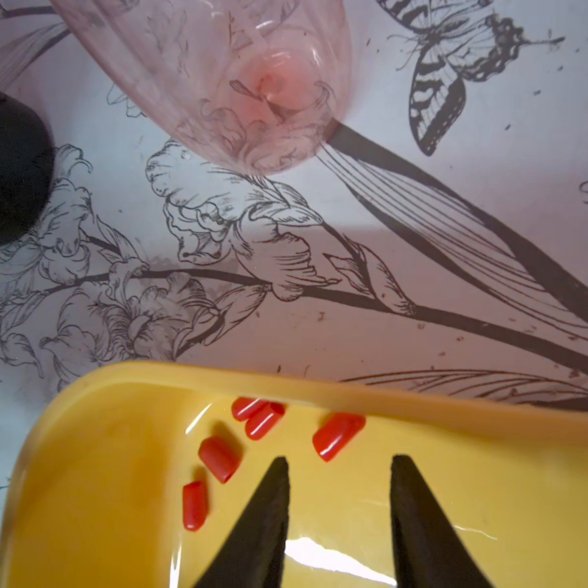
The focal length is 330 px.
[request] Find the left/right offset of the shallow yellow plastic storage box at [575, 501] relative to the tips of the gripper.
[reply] 83 mm to the right
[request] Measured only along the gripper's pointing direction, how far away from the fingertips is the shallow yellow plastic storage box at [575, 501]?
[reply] 12 mm
